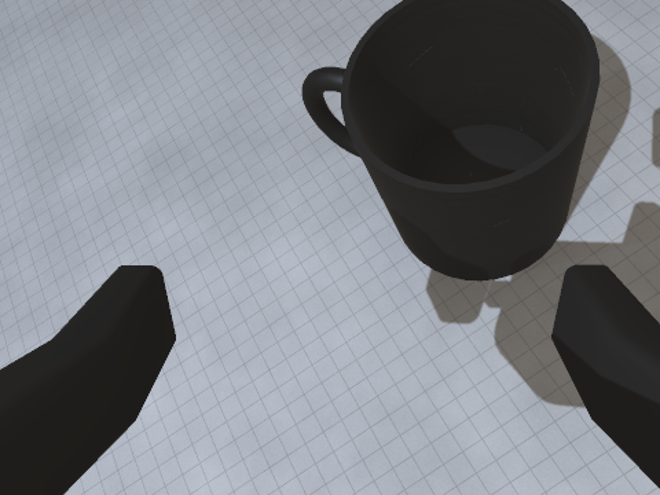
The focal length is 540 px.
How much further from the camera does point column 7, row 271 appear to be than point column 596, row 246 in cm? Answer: I'd say 10.9 cm.
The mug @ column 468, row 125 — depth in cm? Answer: Roughly 29.0 cm.
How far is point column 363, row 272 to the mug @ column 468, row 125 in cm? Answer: 10.0 cm
